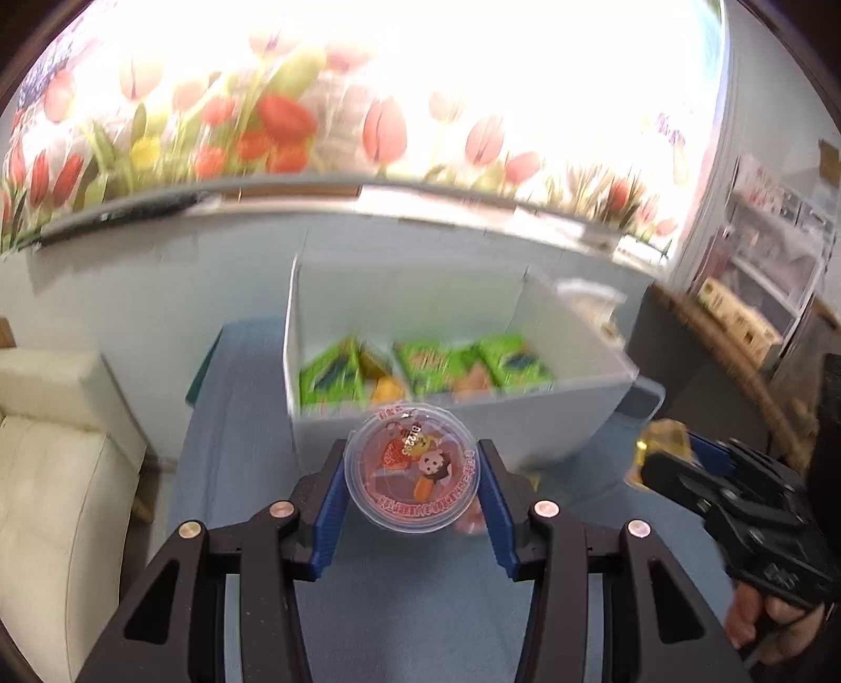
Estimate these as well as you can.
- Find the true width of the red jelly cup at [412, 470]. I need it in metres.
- Looks like 0.048 m.
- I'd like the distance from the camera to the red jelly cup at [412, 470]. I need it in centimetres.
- Close to 11.0 cm.
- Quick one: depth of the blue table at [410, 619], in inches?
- 7.0 in from the camera.
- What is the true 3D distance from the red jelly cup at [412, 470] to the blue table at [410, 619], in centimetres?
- Approximately 15.9 cm.
